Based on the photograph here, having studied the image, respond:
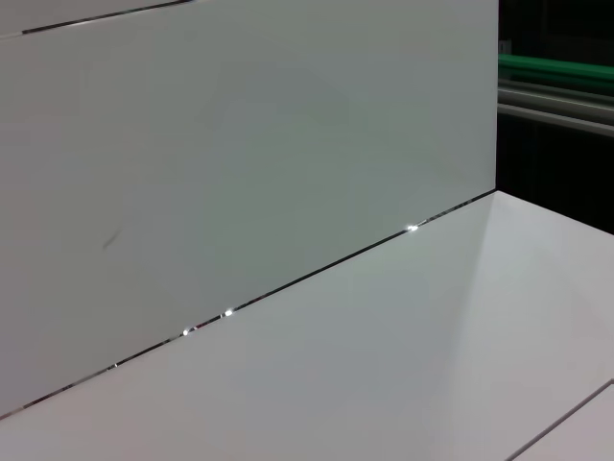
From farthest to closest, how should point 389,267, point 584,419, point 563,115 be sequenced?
point 563,115
point 389,267
point 584,419

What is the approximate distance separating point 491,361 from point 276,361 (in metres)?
0.243

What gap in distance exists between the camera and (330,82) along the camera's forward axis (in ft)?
2.410

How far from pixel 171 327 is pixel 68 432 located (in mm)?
161

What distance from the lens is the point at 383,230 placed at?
0.871m

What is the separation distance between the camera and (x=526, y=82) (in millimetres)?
2434

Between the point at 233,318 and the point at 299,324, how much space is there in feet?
0.299

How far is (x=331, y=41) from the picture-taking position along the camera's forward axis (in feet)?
2.350

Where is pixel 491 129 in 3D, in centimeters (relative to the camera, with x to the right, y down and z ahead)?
(28.3, -16.4, 92.8)

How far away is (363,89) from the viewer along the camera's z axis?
0.766 metres

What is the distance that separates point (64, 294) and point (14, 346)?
0.074 metres

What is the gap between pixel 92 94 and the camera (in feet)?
1.937

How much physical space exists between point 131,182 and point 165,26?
0.169 meters

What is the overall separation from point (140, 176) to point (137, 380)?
0.783ft

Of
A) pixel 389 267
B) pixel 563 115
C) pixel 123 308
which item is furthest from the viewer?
pixel 563 115

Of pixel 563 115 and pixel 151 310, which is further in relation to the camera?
pixel 563 115

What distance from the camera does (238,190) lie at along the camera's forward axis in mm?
714

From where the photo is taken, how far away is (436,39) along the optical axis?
2.641 ft

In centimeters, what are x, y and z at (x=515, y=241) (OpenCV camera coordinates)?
(29.3, 1.4, 84.4)

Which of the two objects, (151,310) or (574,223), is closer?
(151,310)

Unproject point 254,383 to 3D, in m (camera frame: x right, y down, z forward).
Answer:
(-0.066, 0.171, 0.657)

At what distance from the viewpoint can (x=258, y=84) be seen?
2.239ft
